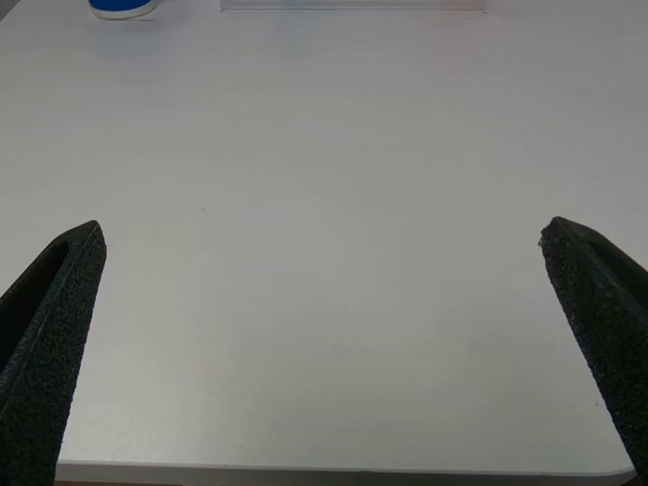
Prompt: Quick one: depth of the spot at pixel (295,108)? (Unit: meters) A rough figure will do.
Response: 0.42 meters.

Prompt: If I'm looking through this camera, how far away is the spot at pixel (177,402)? (Unit: meters) A rough figure will do.
Response: 0.26 meters.

Prompt: How far is the spot at pixel (216,44) from where the picture was taken? (Unit: meters) A rough figure will do.
Response: 0.48 meters.

Prompt: How far apart are the spot at pixel (164,27) and the spot at pixel (576,81) in real space, point to point? (Unit: meters) A rough figure will do.
Response: 0.35 meters.

Prompt: If I'm looking through this camera, how far away is the spot at pixel (431,314)? (Unit: meters) A rough figure will do.
Response: 0.30 meters.

Prompt: Need depth of the spot at pixel (576,81) from the camera. (Unit: meters) A rough figure will do.
Response: 0.45 meters.

Prompt: How far is the spot at pixel (522,341) from where the picture was taken? (Unit: meters) A rough figure will do.
Response: 0.29 meters.

Prompt: how far away is the spot at pixel (164,27) from the camera in this shot
(Unit: meters) A rough figure will do.
Response: 0.50 meters.

